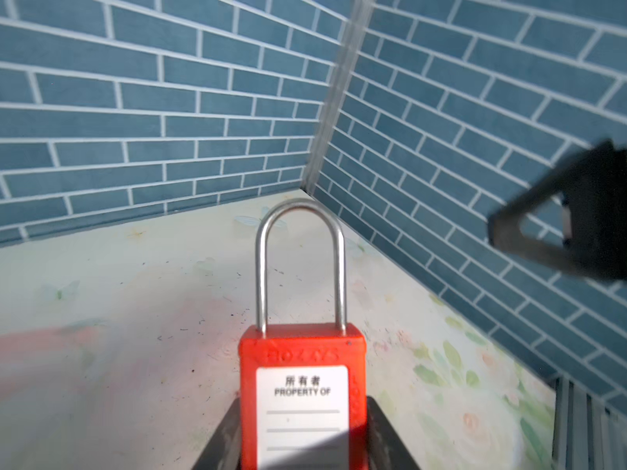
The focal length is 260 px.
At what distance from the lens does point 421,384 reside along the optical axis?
0.407 m

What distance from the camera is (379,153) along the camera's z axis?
27.05 inches

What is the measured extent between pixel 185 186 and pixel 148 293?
9.94 inches

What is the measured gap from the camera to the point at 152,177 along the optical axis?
0.498 metres

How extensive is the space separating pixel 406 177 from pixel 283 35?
1.262 ft

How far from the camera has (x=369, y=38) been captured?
0.651 m

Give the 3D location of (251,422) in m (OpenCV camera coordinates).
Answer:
(-0.018, 0.051, 0.072)

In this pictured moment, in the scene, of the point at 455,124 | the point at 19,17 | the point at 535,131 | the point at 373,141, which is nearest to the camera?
the point at 19,17

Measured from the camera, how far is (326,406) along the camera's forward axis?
0.075m

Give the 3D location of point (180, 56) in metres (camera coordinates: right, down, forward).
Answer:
(-0.212, -0.264, 0.433)

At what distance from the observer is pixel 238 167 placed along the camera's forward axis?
0.633 meters

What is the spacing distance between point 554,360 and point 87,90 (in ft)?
3.011

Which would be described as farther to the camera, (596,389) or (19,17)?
(596,389)

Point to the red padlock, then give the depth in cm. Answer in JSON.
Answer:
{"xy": [302, 391], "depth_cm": 7.4}

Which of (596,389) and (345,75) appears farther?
(345,75)

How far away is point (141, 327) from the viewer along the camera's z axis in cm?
33.6

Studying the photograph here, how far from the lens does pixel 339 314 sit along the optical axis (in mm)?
90

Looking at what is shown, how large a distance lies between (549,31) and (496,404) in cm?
56.1
